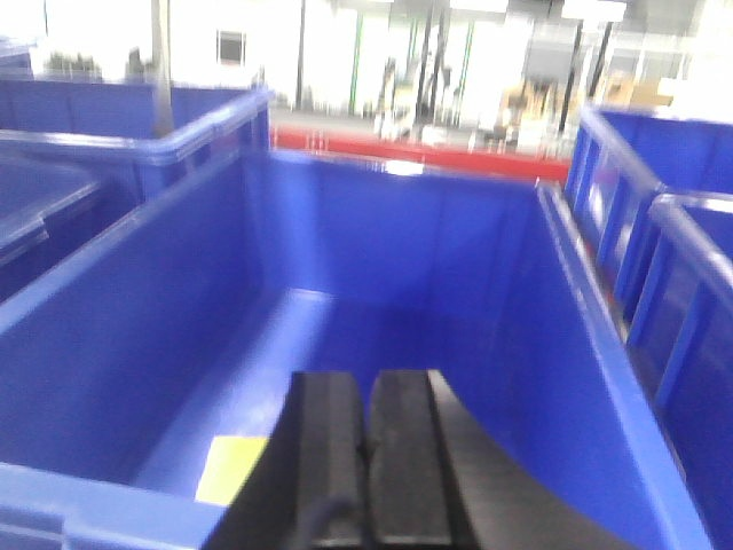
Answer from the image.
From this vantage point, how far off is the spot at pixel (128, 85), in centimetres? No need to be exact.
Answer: roughly 88 cm
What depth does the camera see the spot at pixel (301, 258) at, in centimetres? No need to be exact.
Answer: roughly 66 cm
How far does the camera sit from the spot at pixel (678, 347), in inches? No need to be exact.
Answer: roughly 20 in
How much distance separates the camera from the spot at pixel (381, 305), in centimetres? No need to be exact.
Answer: roughly 67 cm
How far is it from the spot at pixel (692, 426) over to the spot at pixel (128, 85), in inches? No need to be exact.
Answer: roughly 34 in
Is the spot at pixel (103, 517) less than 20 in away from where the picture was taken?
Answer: yes
